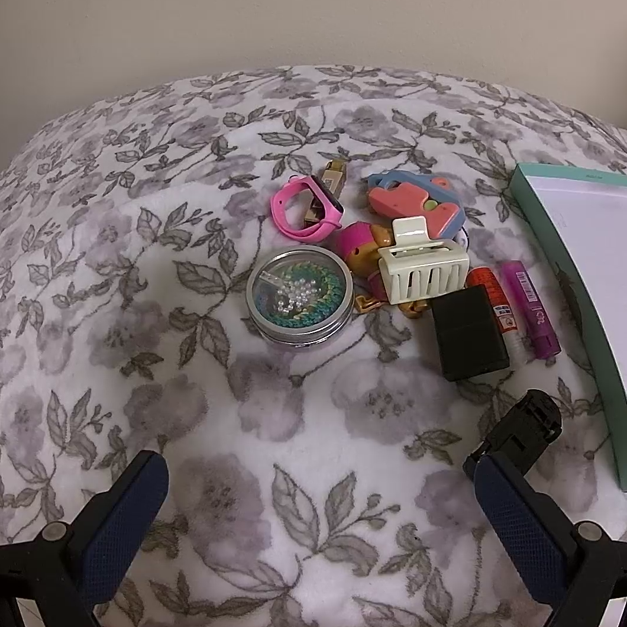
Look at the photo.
For the purple tube to end up at the round tin at pixel (299, 292), does it shift right or left? Answer: Left.
In image coordinates, is the purple tube located right or left of the pink watch? Answer: Right.
I'm curious, is the round tin at pixel (299, 292) wider than 3 centimetres? Answer: Yes.
Where is the pink watch vertically in the frame compared to the purple tube, up or down? Answer: Up.
